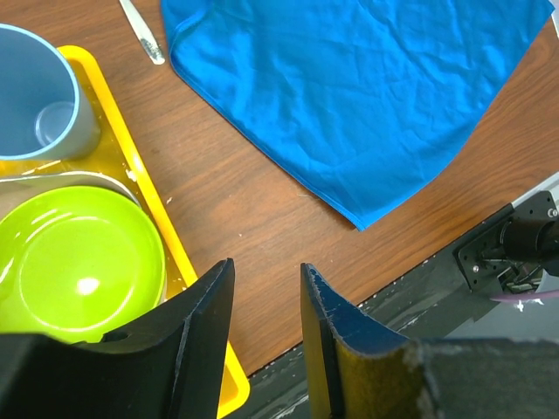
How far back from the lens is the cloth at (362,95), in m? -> 0.44 meters
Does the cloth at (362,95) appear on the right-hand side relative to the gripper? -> Yes
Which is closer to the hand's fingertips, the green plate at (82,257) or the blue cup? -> The green plate
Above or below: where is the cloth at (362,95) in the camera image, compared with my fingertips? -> Above
